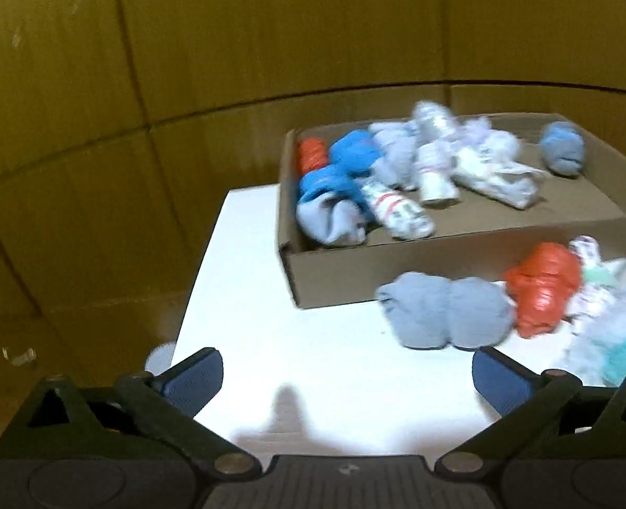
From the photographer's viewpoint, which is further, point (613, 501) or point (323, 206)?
point (323, 206)

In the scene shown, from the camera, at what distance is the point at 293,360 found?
21.1 centimetres

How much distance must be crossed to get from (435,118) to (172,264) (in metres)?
0.35

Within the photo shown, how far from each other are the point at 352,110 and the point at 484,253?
0.707 feet

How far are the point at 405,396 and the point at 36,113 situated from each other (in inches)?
18.54

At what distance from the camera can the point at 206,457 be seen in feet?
0.20

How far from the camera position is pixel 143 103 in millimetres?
347

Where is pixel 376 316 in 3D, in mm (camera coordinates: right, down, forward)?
(37, 37, 225)

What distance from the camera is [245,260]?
0.29 metres

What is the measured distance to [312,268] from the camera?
0.681 feet

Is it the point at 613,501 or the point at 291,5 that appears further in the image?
the point at 291,5

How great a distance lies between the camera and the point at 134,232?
437mm

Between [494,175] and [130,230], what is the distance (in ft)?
1.31

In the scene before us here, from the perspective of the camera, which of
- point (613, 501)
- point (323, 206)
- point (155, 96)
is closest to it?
point (613, 501)

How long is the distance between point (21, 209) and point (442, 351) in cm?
53.7

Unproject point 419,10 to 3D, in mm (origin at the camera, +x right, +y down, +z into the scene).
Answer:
(92, -225, 295)

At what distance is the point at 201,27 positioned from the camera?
305 mm

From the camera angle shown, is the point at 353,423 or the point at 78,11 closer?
the point at 353,423

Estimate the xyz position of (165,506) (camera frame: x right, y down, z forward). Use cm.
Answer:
(-2.2, 3.6, 4.4)

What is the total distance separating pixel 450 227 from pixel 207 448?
0.25m

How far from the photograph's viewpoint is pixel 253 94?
1.137 ft

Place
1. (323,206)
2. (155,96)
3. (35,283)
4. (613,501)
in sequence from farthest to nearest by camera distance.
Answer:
(35,283) > (155,96) > (323,206) > (613,501)

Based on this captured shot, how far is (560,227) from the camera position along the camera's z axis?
0.647 feet
